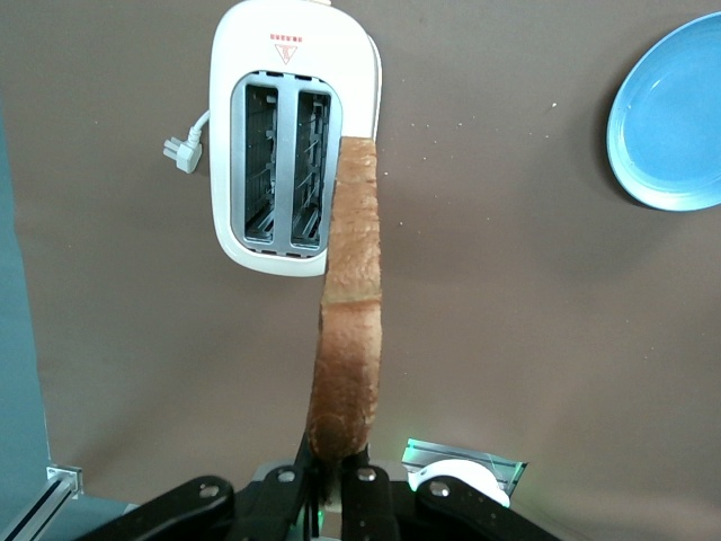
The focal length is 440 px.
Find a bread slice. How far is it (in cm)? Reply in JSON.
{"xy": [344, 397], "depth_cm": 11.9}
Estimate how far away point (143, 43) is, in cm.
47.3
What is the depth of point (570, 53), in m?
0.458
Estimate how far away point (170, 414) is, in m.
0.688
